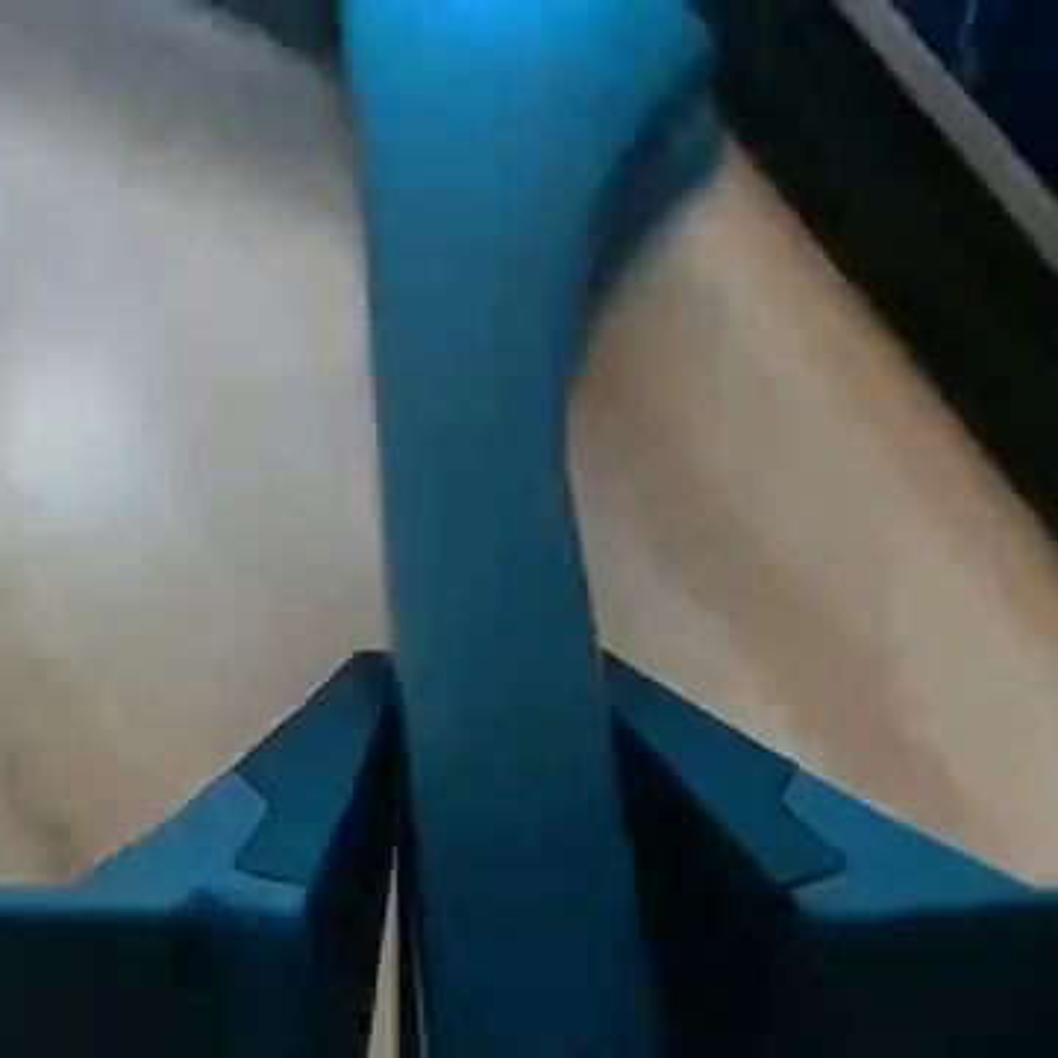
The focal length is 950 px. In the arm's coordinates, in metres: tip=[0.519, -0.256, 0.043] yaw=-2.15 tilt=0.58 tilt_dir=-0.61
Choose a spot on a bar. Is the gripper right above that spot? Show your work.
Bar: pixel (471, 530)
Where the gripper would land: (492, 690)
Gap right in the picture ≈ -0.005 m
Gap up in the picture ≈ 0.013 m
Picture right, in the arm's axes = (cos(yaw), sin(yaw)) = (cos(-2.15), sin(-2.15)) = (-0.547, -0.837)
Picture up, in the arm's axes = (-sin(yaw), cos(yaw)) = (0.837, -0.547)
Move = gap right × picture right + gap up × picture up = -0.005 × (-0.547, -0.837) + 0.013 × (0.837, -0.547) = (0.014, -0.003) m
Goal = tip + move = (0.519, -0.256) + (0.014, -0.003) = (0.533, -0.259) m
Distance to move = √(0.014² + (-0.003)²) = 0.014 m
Lined up (within 0.02 m)? 0.014 < 0.02, so yes
